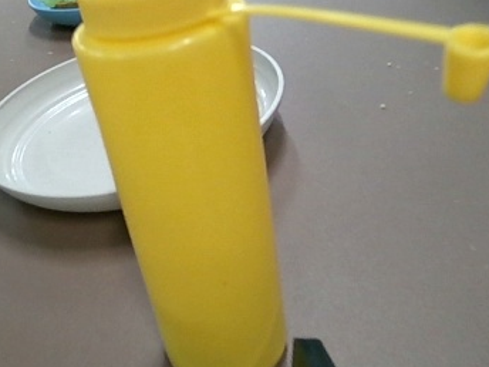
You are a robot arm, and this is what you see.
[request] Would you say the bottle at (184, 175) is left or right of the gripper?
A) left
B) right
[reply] B) right
